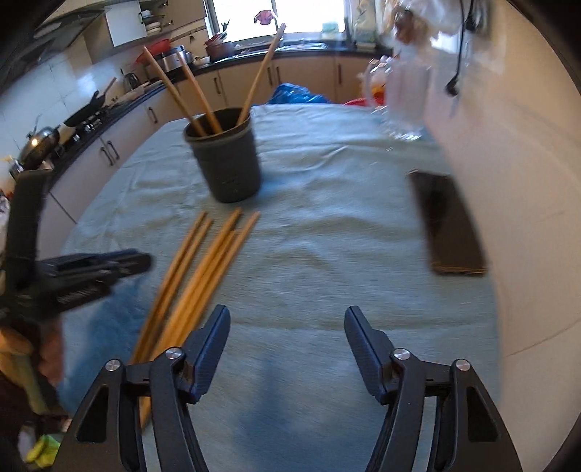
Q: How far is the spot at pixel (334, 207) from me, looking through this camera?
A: The camera sees the spot at pixel (334, 207) at a depth of 0.250 meters.
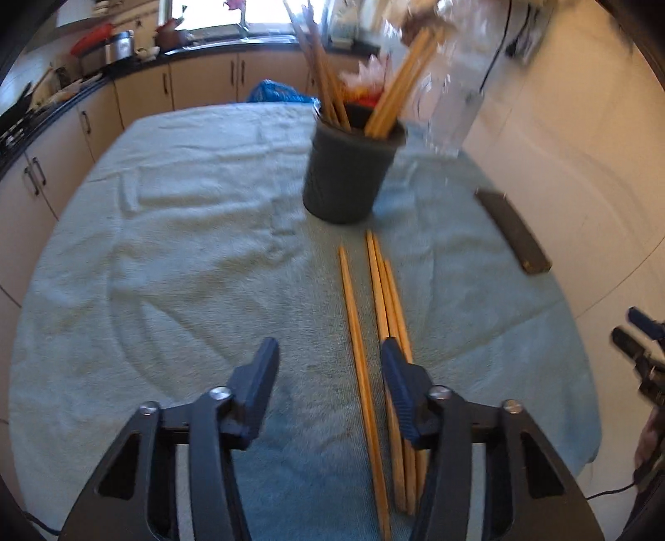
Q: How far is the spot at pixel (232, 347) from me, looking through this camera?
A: The camera sees the spot at pixel (232, 347) at a depth of 0.161 meters.
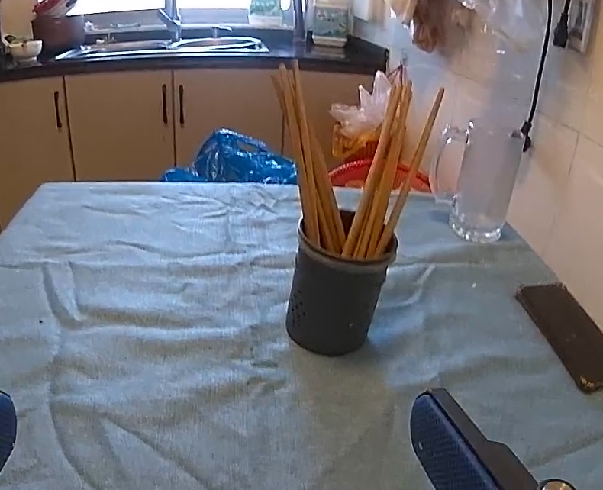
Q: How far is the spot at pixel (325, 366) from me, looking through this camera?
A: The camera sees the spot at pixel (325, 366) at a depth of 0.382 meters.
